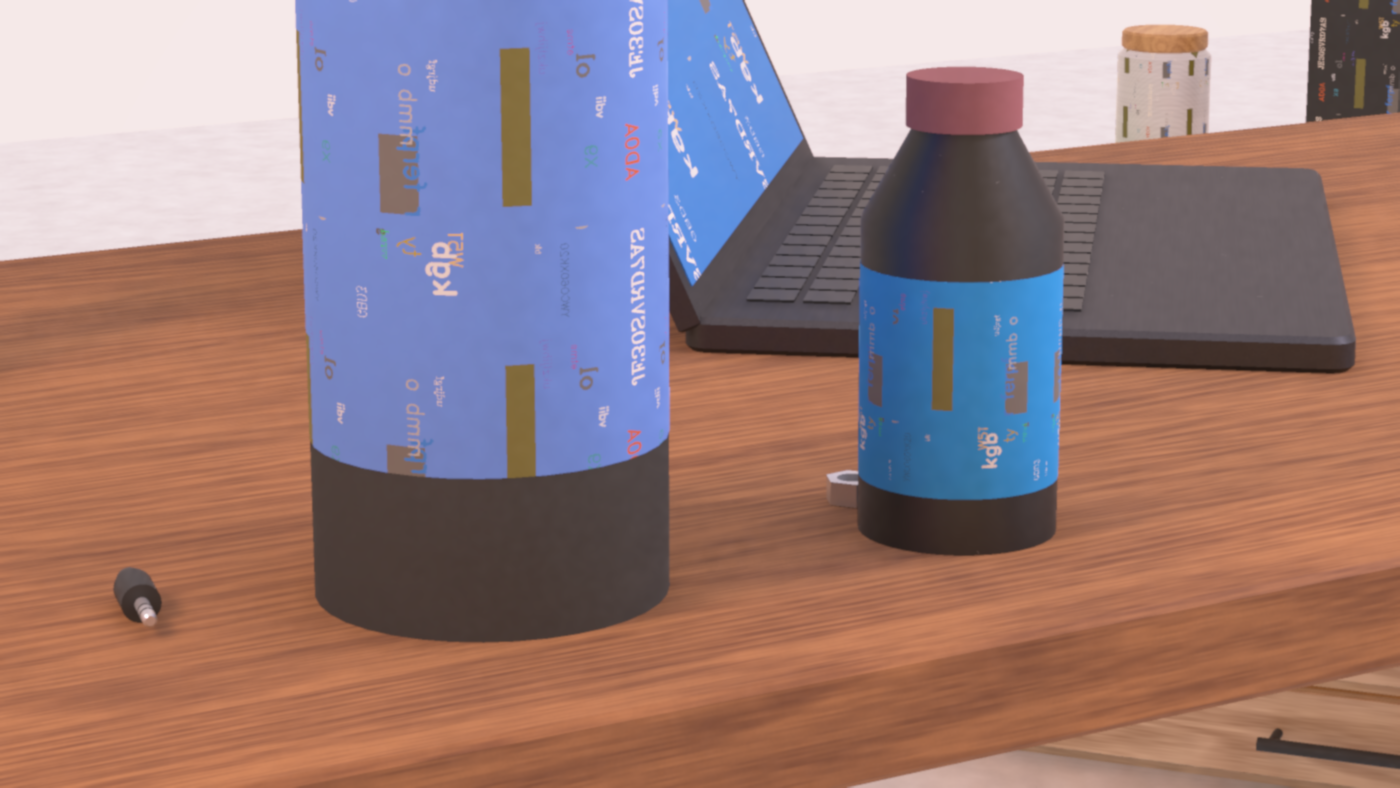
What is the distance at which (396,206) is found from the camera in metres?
0.717

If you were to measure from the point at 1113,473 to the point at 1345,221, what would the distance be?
399mm

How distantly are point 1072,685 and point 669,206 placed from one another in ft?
1.086

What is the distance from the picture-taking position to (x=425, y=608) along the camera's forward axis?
73.8 centimetres

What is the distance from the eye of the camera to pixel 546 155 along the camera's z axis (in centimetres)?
71.3

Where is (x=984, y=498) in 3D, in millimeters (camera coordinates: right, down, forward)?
(73, 27, 802)

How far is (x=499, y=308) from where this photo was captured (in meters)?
0.719

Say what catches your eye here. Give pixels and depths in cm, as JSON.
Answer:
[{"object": "laptop", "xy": [1126, 235], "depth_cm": 115.5}]

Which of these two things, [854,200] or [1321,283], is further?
[854,200]

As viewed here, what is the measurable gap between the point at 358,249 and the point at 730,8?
0.572m

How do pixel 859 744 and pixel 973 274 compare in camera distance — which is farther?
pixel 973 274

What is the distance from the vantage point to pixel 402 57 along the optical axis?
70.7 cm

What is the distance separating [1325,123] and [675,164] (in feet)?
1.679

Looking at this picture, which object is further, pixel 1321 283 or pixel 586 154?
pixel 1321 283

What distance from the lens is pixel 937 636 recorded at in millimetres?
742

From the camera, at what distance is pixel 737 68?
4.071ft

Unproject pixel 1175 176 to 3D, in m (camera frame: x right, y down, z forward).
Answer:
(0.193, -0.088, 1.276)

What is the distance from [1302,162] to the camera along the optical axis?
4.520ft
